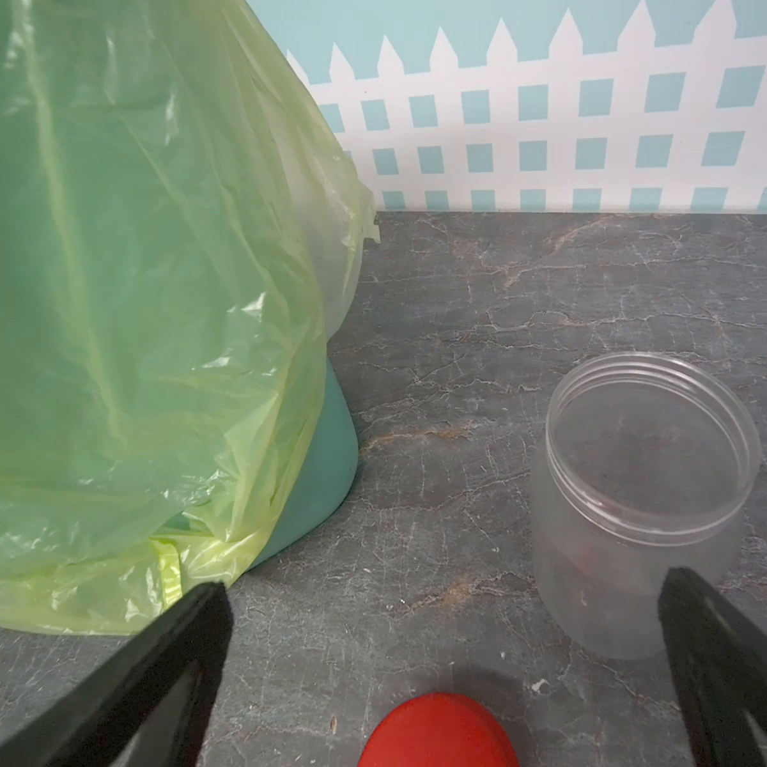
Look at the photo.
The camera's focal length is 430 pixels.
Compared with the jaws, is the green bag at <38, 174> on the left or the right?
For the green bag at <38, 174>, it's left.
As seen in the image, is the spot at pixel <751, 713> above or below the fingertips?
In the image, the spot at pixel <751, 713> is below the fingertips.
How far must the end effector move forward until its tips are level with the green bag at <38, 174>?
4.3 centimetres along the approach axis.
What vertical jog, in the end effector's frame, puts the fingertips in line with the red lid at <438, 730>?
You'd move 11.4 centimetres down.
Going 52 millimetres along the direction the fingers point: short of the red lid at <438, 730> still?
No.
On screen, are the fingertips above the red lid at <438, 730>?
Yes.
